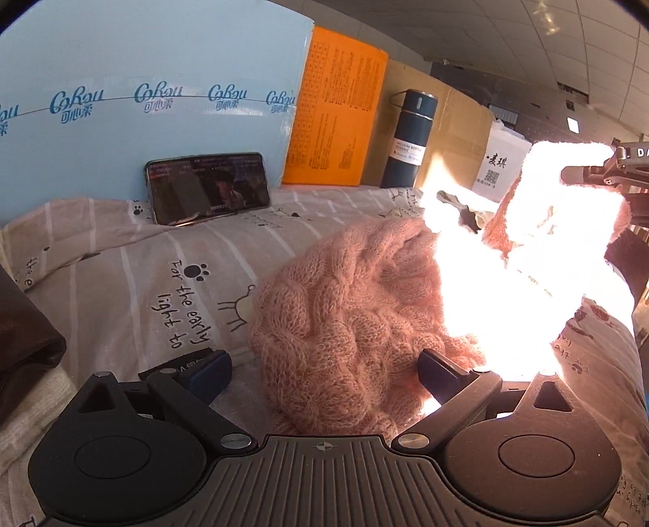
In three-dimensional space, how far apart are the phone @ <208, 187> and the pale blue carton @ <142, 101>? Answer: 12.2 cm.
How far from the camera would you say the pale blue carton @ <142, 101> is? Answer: 20.9 cm.
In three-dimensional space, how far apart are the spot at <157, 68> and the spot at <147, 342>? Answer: 24.8 cm.
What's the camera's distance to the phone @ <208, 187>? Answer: 30.1 cm.
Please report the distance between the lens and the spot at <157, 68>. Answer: 20.1 cm.
